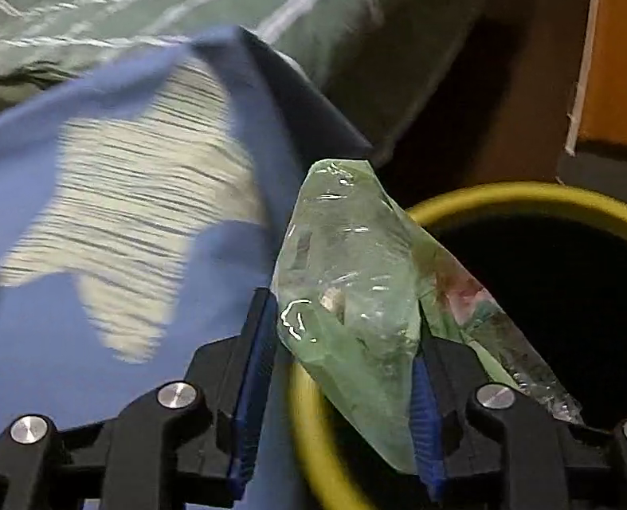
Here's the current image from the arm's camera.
I'm trying to tell which is farther from the camera, the surface at (511,158) or the surface at (160,225).
the surface at (511,158)
Judge whether the surface at (527,108) lies more than 120 inches away from the camera. Reply YES or NO.
NO
Tell me the distance between the camera and the surface at (117,217). [inches] No need to be exact.
10 inches
What's the camera's distance to the surface at (209,301) (inches)? No need to be exact.
8 inches
What depth does the camera see the surface at (474,103) at (inches)? No need to be exact.
61 inches
How far away does the surface at (49,334) sit from the point where this was shot (inches)? No need to be exact.
9 inches
